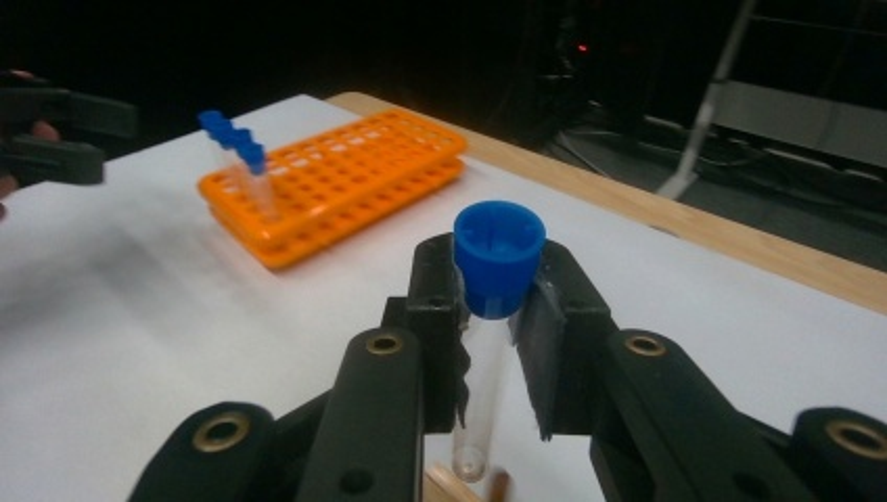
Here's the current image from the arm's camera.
From the lens, the orange rack at x=352, y=172 is about 422 mm away.
Seen from the camera, the blue-capped tube at x=496, y=229 lies at a depth of 93 mm.
At full length, the orange rack at x=352, y=172 measures close to 243 mm.
